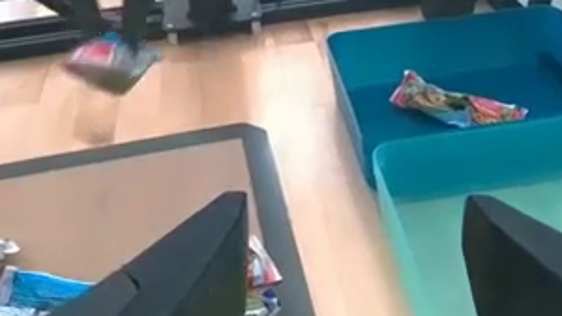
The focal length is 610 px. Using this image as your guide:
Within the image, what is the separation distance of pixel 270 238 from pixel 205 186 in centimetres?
9.2

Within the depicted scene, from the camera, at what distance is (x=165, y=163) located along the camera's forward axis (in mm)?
594

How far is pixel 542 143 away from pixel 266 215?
24.1 cm

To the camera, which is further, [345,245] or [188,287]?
[345,245]

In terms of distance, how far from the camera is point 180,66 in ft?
2.389

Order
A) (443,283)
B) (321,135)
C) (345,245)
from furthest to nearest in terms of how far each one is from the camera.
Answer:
(321,135), (345,245), (443,283)

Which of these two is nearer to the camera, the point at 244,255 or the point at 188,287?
the point at 188,287

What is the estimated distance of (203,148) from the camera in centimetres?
60.5

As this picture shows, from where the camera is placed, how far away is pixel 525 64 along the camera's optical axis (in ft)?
2.178

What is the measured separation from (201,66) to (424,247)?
0.366 meters

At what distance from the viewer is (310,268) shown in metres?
0.483

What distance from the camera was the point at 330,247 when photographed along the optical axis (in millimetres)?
496

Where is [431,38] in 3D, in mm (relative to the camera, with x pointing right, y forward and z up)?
(159, 628, 127)

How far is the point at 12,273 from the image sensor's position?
1.541 ft

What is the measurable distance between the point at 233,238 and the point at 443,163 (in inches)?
17.15

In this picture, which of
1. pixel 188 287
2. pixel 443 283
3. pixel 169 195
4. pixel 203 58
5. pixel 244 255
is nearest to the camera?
pixel 188 287

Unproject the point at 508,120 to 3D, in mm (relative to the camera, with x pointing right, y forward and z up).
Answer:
(210, 550, 35)

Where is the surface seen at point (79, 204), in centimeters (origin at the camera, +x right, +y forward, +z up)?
(-18.4, 55.8, -4.2)

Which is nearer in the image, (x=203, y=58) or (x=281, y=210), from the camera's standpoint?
(x=281, y=210)

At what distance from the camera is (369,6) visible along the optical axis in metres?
0.792

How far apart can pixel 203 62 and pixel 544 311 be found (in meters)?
0.677

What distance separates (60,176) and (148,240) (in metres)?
0.134

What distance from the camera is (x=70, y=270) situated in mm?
502
